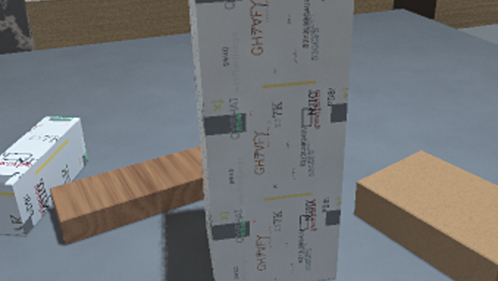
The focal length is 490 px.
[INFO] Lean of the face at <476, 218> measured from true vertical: 90 degrees
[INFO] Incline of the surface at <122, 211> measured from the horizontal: 89 degrees
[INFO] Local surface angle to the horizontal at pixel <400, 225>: 90 degrees
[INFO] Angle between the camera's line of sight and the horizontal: 29 degrees
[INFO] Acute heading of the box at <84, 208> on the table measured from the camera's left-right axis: 29 degrees
